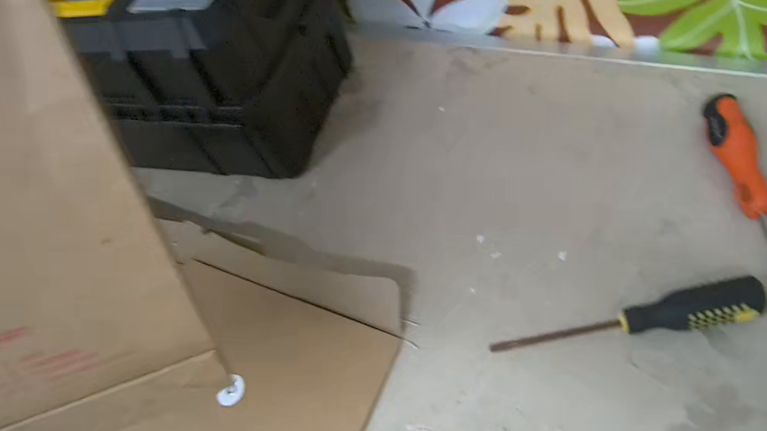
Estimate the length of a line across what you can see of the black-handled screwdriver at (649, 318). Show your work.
True span ≈ 18.9 cm
Edge pixels: (492, 351), (764, 295)
Span in pixels = √((764 − 492)² + (351 − 295)²) = 278 px
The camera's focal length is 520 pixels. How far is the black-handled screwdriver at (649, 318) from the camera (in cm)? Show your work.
Distance from the camera = focal length × true span / span in pixels = 520 × 18.9 / 278 = 35.4 cm
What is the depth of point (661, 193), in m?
0.442
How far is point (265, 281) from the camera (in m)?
0.484
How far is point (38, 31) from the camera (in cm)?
14.0
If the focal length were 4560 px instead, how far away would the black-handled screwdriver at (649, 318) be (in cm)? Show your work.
Distance from the camera = focal length × true span / span in pixels = 4560 × 18.9 / 278 = 310.0 cm
